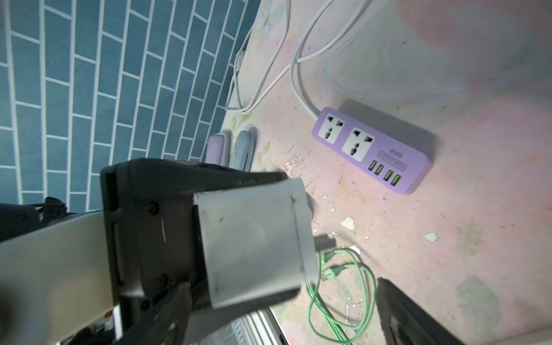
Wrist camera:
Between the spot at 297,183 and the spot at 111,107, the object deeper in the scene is the spot at 111,107.
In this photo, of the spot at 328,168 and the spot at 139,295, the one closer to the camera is the spot at 139,295.
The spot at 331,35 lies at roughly 34 centimetres from the camera.
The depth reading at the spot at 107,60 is 45 centimetres.
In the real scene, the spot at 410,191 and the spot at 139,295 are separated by 26 centimetres, point to point.
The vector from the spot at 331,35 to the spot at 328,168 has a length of 22 centimetres.
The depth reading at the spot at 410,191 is 23 centimetres.
